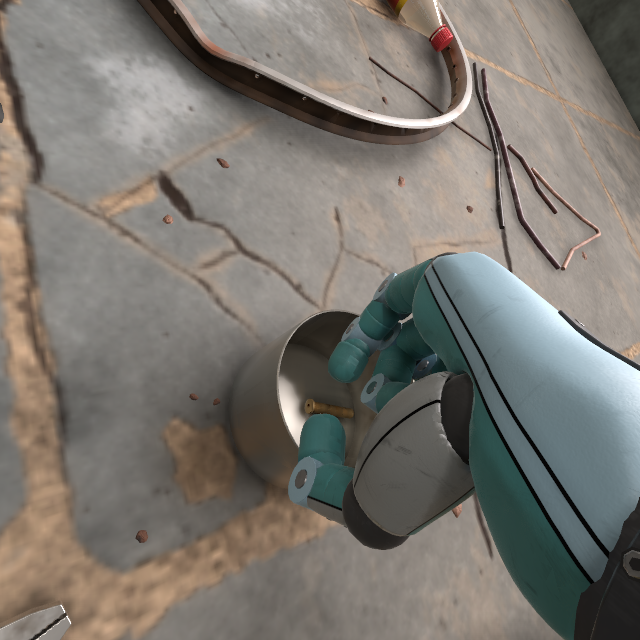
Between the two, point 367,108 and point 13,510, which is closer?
point 13,510

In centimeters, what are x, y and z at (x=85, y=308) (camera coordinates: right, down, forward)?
(-13.9, -0.7, 24.5)

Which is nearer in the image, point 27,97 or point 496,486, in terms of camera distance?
point 496,486

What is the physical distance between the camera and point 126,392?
0.241m

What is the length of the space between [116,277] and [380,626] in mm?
287

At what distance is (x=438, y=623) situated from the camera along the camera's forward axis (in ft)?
0.987

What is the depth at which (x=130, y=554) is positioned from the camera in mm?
215

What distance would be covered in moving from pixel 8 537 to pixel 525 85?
106.3 cm

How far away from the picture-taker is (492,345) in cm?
9.3

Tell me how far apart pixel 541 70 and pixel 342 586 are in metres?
1.152

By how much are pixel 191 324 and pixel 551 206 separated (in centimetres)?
65.8

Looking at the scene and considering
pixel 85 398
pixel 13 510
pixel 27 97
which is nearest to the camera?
pixel 13 510

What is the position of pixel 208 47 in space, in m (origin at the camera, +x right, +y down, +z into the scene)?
(-0.092, -0.225, 0.341)

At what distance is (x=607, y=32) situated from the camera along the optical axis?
4.622 feet

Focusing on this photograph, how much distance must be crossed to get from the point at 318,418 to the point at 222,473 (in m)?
0.121

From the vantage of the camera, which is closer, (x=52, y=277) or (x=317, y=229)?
(x=52, y=277)

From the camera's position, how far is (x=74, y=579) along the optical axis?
19.9cm

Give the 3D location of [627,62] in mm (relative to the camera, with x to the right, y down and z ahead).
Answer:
(1023, -857, 1374)

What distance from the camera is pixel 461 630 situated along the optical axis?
1.015ft

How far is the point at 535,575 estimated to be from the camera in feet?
0.228

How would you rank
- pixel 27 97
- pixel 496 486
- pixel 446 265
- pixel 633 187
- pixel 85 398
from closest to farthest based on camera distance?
pixel 496 486, pixel 446 265, pixel 85 398, pixel 27 97, pixel 633 187

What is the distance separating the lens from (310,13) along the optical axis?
19.60 inches

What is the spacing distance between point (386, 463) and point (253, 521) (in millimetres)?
185
